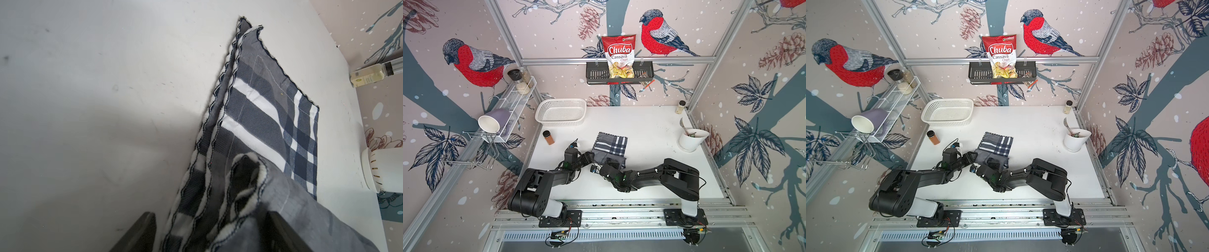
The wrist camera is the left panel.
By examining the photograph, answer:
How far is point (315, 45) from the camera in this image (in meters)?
0.382

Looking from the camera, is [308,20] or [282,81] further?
[308,20]

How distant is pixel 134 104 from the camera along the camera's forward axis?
0.349 feet

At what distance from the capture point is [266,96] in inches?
7.48

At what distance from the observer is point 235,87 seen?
6.42 inches

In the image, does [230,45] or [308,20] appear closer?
[230,45]

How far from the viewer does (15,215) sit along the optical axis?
72 mm

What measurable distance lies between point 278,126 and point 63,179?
192mm

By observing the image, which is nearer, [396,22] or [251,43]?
[251,43]

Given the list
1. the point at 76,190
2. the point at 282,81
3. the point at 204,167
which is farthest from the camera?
the point at 282,81

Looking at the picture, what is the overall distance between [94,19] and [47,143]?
7.0 centimetres

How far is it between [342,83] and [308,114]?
0.364 metres

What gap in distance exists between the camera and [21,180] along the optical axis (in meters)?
0.074

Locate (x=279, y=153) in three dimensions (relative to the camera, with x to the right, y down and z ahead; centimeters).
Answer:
(8.7, 2.9, 18.0)

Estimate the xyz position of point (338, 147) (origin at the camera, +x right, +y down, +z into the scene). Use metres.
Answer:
(0.302, 0.045, 0.348)

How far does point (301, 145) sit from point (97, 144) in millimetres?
239

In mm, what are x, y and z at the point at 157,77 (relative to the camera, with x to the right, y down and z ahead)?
(-31, -32, 119)

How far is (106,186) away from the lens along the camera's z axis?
0.091 meters

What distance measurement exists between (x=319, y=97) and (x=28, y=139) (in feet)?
1.346

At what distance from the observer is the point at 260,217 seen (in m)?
0.084

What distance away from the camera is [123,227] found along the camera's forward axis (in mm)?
92

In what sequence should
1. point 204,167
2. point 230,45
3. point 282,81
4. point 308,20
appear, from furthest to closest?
point 308,20
point 282,81
point 230,45
point 204,167

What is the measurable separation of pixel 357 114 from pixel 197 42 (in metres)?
0.684
